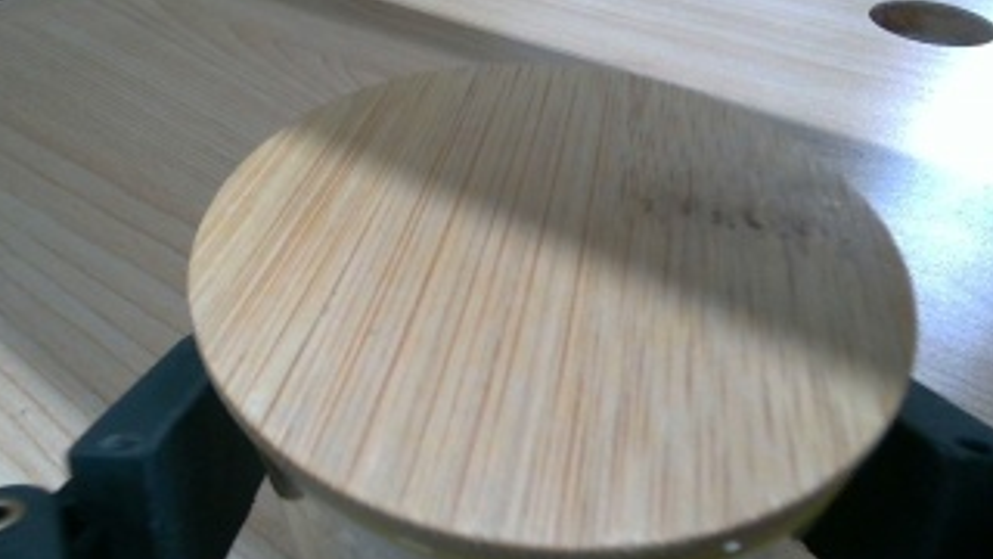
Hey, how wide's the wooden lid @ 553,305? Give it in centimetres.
around 5.8 centimetres
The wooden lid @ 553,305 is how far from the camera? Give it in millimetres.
around 55 millimetres
